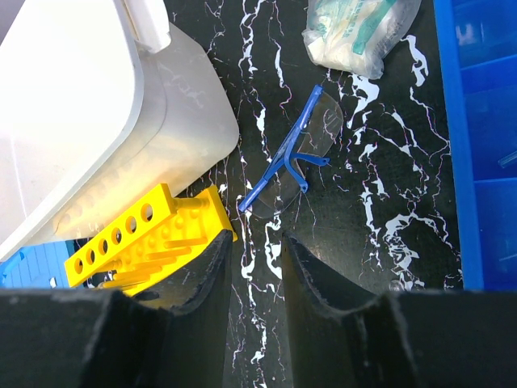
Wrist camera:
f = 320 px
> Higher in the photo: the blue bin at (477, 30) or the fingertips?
The blue bin at (477, 30) is higher in the photo.
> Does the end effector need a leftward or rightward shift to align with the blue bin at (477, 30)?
I'm going with right.
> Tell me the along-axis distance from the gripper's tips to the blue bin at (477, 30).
Estimated 20.2 cm.
